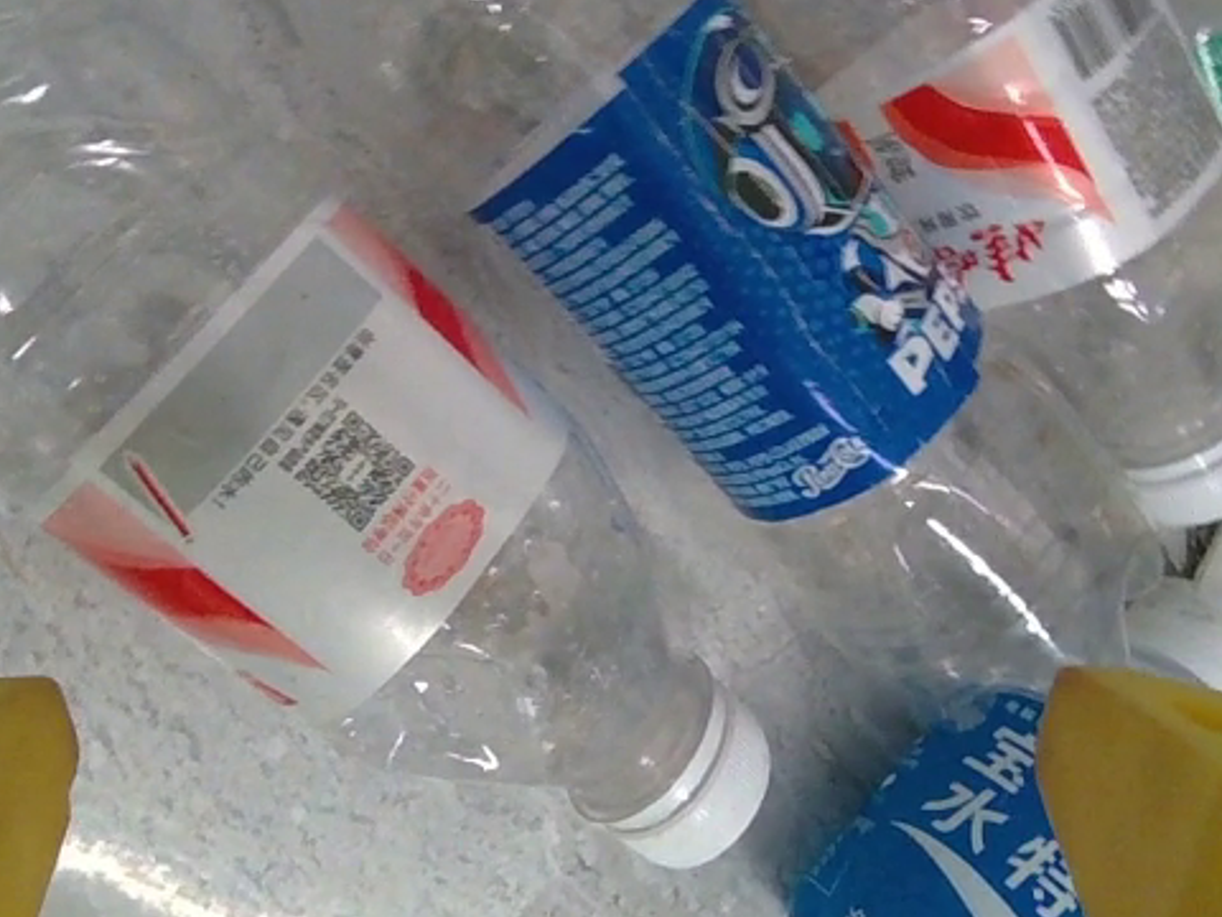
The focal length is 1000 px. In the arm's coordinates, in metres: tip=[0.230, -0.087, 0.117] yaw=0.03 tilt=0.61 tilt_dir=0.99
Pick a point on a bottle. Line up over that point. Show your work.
Bottle: pixel (843, 441)
Spot straight below the gripper: (433, 629)
Error right in the picture ≈ 0.069 m
Error up in the picture ≈ 0.024 m
Picture right, in the arm's axes = (cos(yaw), sin(yaw)) = (cos(0.03), sin(0.03)) = (1.000, 0.030)
Picture up, in the arm's axes = (-sin(yaw), cos(yaw)) = (-0.030, 1.000)
Move = error right × picture right + error up × picture up = 0.069 × (1.000, 0.030) + 0.024 × (-0.030, 1.000) = (0.068, 0.026) m
Target = tip + move = (0.230, -0.087) + (0.068, 0.026) = (0.298, -0.061) m
Distance to move = √(0.068² + 0.026²) = 0.073 m
Lined up already (within 0.02 m)? 0.073 ≥ 0.02, so no
